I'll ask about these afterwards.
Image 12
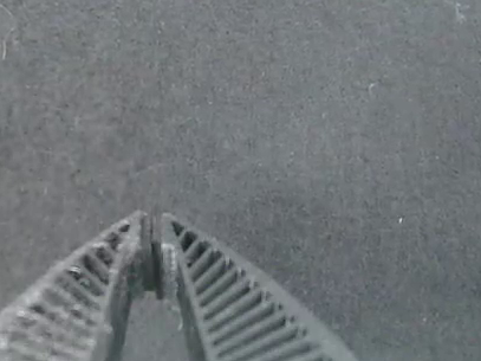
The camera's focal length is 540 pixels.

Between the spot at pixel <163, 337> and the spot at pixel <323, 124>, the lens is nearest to the spot at pixel <163, 337>.
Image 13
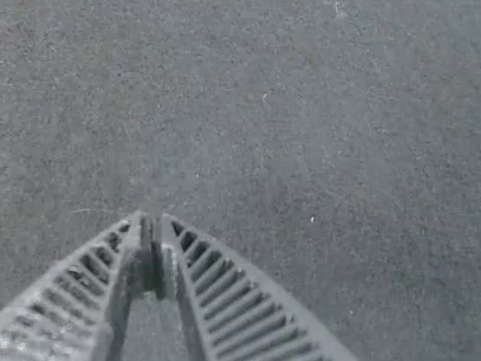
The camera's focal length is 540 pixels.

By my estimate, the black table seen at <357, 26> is 21.3 cm from the camera.
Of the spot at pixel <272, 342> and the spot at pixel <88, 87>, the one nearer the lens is the spot at pixel <272, 342>.
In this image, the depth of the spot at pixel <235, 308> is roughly 9.9 cm.
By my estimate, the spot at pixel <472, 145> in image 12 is 19.6 cm from the camera.
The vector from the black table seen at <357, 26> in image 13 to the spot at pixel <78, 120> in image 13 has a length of 11.3 cm.
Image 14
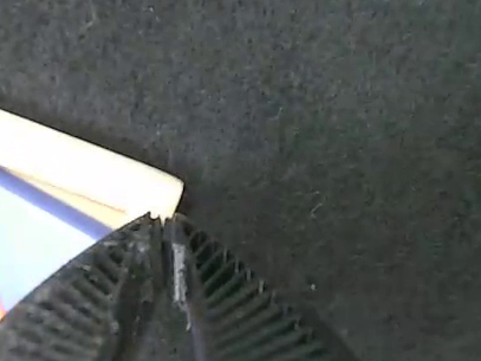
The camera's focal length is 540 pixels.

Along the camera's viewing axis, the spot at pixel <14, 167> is 12.3 cm out.
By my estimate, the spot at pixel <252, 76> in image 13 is 20.2 cm from the camera.
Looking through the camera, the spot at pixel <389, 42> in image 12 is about 20.2 cm away.
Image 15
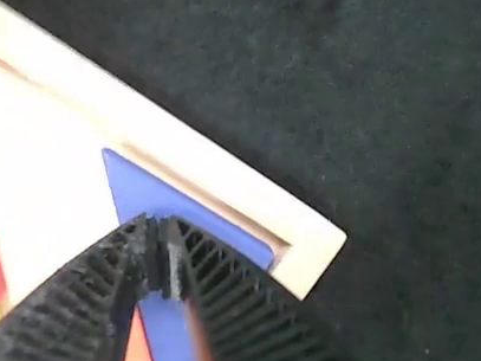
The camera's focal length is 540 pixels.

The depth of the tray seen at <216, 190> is 13.2 cm.
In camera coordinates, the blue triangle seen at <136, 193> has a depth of 13.1 cm.
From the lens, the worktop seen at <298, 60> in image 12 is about 19.3 cm away.
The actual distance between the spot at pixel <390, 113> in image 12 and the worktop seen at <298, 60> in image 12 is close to 3.7 cm.
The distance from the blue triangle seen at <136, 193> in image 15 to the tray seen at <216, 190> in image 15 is 2.0 cm.
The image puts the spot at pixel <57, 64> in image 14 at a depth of 12.2 cm.
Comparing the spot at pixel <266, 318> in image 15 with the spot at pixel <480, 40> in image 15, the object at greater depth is the spot at pixel <480, 40> in image 15.
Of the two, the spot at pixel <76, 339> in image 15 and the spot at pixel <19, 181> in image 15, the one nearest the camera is the spot at pixel <76, 339> in image 15.
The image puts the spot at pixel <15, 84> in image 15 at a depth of 12.3 cm.
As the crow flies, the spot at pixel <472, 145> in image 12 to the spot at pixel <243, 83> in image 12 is 8.3 cm.
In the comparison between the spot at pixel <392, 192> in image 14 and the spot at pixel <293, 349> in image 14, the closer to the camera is the spot at pixel <293, 349> in image 14.
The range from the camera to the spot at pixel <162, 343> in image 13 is 16.7 cm.
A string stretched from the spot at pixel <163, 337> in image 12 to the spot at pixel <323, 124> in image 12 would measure 8.9 cm.
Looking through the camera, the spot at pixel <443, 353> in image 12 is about 17.4 cm away.
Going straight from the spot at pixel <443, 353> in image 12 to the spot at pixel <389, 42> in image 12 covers 10.8 cm.
